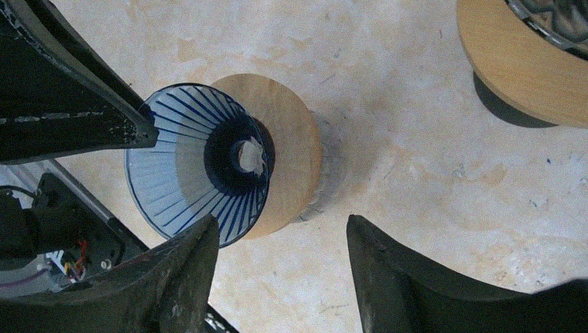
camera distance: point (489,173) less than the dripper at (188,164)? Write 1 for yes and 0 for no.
0

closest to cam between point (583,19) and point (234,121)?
point (583,19)

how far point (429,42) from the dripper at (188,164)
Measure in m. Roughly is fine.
0.22 m

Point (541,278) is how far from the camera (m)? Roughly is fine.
0.26 m

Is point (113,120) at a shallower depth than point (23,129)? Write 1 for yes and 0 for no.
0

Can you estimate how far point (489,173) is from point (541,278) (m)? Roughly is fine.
0.09 m

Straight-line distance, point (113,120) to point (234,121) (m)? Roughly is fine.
0.08 m

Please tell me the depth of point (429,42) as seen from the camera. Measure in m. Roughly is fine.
0.29 m

